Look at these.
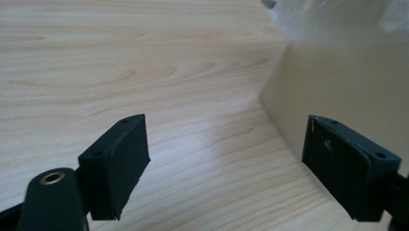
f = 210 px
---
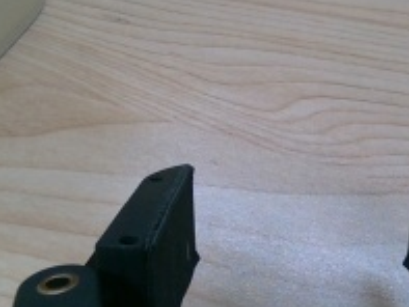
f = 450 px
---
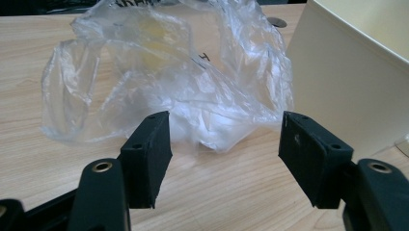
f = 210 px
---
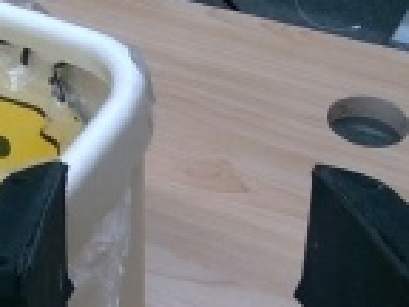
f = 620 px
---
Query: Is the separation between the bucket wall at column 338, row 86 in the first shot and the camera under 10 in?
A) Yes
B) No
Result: A) Yes
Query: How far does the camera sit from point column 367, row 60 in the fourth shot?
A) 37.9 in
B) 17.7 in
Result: B) 17.7 in
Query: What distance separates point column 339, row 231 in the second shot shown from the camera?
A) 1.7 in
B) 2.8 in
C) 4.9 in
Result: C) 4.9 in
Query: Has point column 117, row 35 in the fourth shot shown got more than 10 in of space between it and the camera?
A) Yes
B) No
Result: A) Yes
